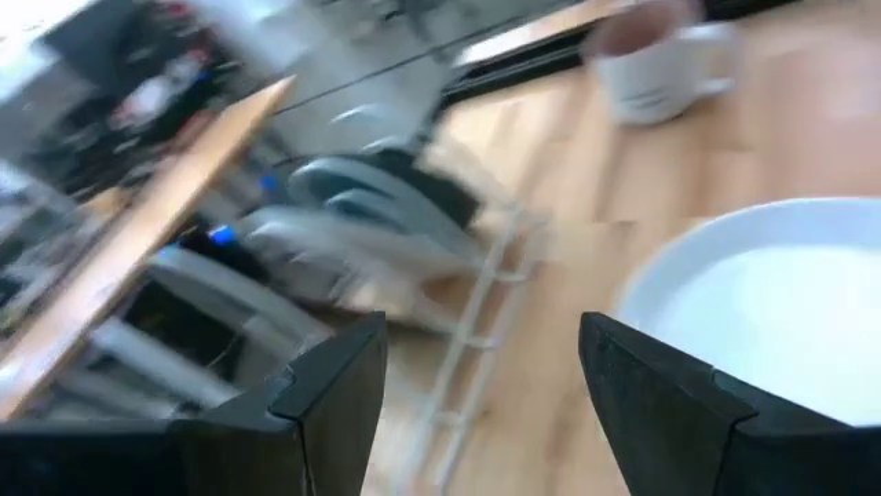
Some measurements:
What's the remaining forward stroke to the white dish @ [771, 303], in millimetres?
I'd say 171 millimetres.
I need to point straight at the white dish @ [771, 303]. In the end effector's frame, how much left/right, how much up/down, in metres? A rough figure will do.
It's 0.21 metres to the right and 0.08 metres down in the gripper's frame.
